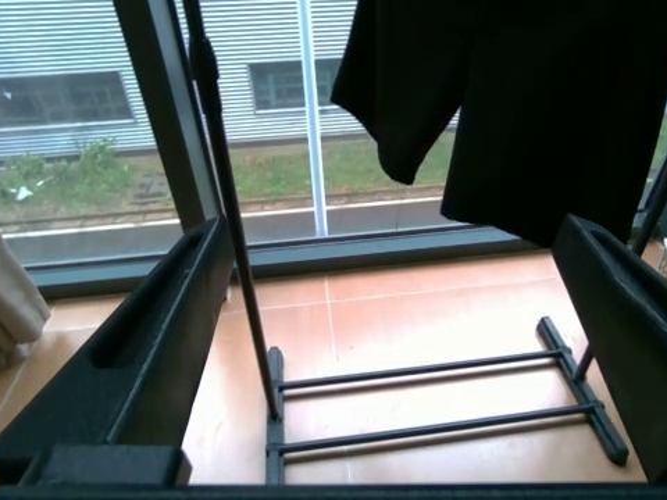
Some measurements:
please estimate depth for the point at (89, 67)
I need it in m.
Roughly 1.103 m from the viewpoint.
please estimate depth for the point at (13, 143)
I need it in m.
Roughly 1.177 m from the viewpoint.
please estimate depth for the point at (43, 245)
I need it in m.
Roughly 1.324 m from the viewpoint.
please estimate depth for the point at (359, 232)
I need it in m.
Roughly 1.385 m from the viewpoint.
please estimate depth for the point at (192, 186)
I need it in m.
Roughly 1.101 m from the viewpoint.
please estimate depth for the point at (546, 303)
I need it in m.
Roughly 1.253 m from the viewpoint.
